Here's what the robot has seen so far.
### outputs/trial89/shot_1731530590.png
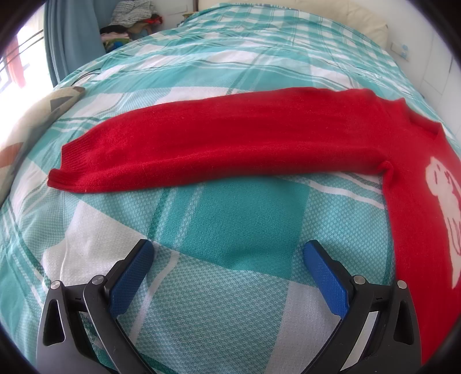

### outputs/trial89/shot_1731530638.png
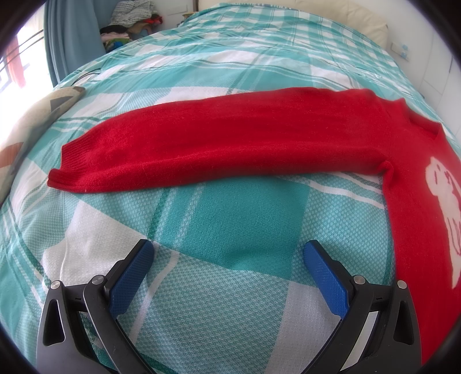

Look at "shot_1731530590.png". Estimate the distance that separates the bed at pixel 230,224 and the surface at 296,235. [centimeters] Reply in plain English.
I get 3.7 cm.

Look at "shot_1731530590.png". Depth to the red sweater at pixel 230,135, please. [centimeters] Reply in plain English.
I'd estimate 13.2 cm.

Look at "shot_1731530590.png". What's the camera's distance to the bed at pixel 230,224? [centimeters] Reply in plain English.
I'd say 9.5 cm.

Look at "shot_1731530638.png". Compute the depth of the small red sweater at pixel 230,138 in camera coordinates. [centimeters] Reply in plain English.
Estimated at 13.1 cm.

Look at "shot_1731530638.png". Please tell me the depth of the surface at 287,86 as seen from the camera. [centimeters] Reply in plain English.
The depth is 18.2 cm.

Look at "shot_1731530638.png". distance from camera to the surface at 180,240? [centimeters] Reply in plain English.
It's about 9.5 cm away.

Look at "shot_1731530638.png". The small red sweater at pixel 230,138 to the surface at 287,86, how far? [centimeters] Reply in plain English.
I'd say 12.4 cm.

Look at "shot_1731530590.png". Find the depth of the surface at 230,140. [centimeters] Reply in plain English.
It's 13.0 cm away.

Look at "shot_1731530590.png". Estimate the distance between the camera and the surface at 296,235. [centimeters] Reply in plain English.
Roughly 9.1 cm.

